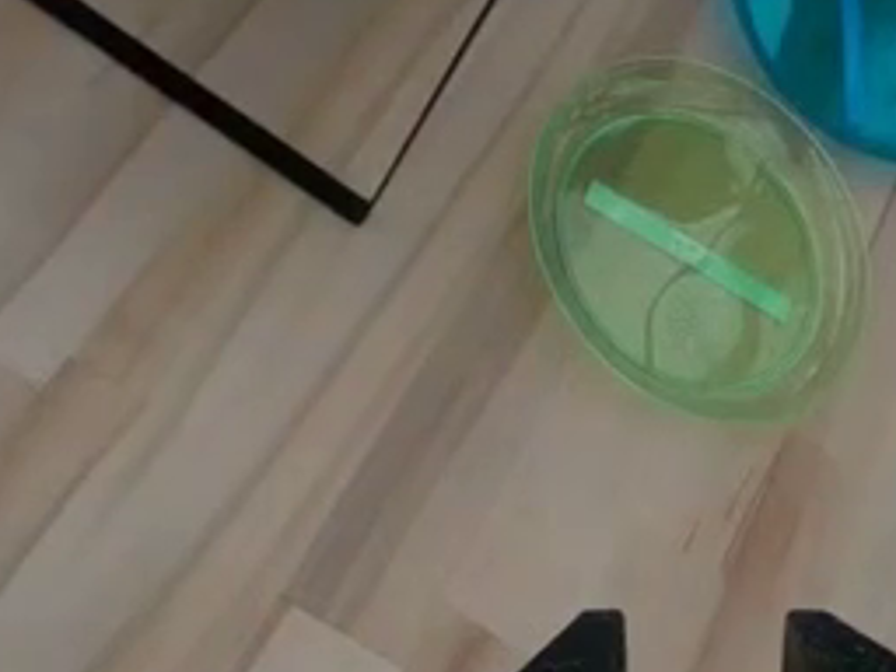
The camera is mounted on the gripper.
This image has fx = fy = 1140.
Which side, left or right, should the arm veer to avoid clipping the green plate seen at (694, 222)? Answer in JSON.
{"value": "left"}
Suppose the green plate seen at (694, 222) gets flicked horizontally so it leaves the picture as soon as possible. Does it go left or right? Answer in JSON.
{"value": "right"}
